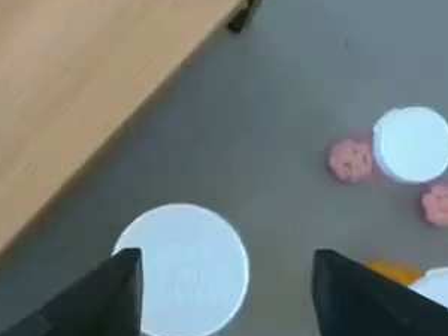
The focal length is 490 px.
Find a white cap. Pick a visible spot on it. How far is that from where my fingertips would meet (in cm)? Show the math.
Where the fingertips would meet: at (229, 269), depth ≈ 11.0 cm
White cap: at (196, 265), depth ≈ 16.3 cm
Ahead = object depth − fingertip depth = 16.3 − 11.0 = 5.3 cm
Right of the fingertips ≈ -0.6 cm
Down from the fingertips ≈ 0.8 cm
Distance = √(ahead² + right² + down²) = √(5.3² + (-0.6)² + 0.8²) = 5.4 cm
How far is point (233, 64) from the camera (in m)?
0.236
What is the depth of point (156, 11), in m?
0.181
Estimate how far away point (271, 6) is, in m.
0.238
